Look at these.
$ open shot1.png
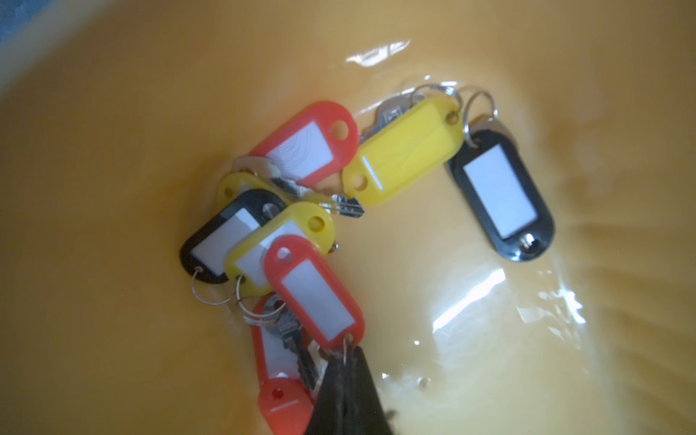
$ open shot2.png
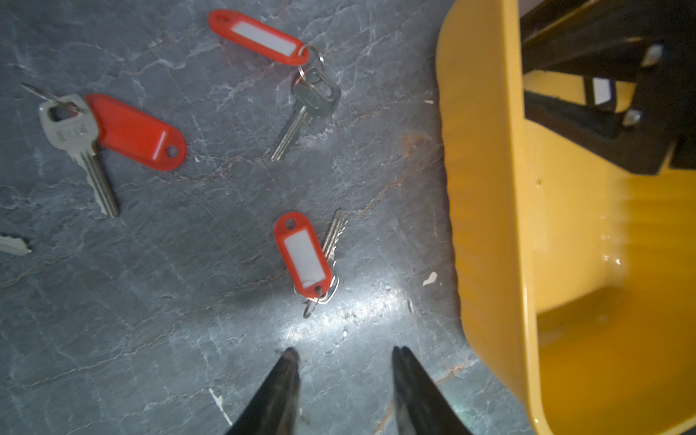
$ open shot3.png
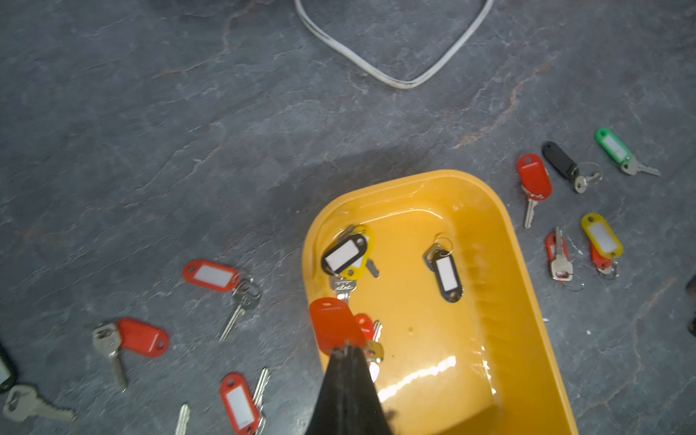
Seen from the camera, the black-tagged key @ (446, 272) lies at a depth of 0.240 m.
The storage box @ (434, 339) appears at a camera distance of 0.235 m.
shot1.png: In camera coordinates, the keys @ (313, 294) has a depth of 0.088 m.
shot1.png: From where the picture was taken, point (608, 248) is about 0.088 m away.
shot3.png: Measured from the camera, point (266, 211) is 0.236 m away.
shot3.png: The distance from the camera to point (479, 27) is 0.291 m.
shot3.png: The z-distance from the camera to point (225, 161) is 0.238 m.
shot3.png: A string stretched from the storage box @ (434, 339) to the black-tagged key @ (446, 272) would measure 0.061 m.
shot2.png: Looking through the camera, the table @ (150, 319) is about 0.130 m away.
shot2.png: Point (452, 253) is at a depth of 0.163 m.
